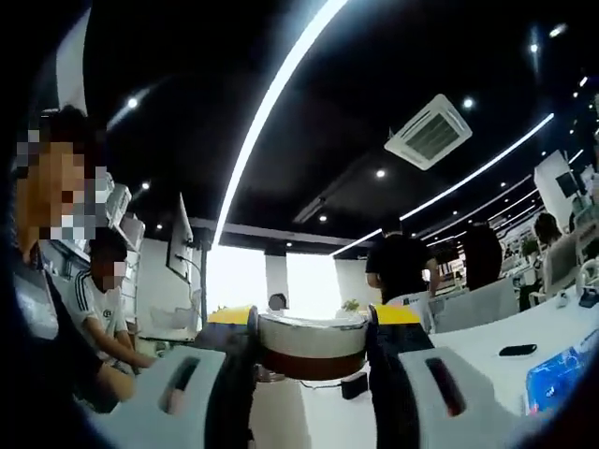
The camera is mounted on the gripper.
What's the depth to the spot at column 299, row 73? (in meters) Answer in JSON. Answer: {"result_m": 1.58}
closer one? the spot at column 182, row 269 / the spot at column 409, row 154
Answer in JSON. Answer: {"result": "spot at column 182, row 269"}
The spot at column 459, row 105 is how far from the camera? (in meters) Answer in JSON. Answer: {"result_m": 1.74}
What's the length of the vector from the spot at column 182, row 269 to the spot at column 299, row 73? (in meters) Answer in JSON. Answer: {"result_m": 1.93}
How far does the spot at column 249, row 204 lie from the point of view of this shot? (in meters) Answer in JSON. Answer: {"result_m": 3.49}
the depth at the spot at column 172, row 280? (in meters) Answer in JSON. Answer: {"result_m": 3.00}
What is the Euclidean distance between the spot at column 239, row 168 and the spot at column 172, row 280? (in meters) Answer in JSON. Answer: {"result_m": 2.68}
